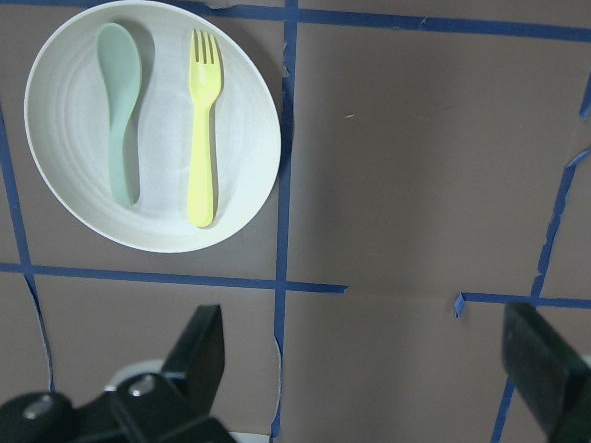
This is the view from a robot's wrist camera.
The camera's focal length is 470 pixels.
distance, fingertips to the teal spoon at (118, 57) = 30 cm.
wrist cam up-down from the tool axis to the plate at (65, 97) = 8 cm up.
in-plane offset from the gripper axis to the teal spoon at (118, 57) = 18 cm left, 11 cm up.
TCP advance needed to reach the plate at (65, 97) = 23 cm.
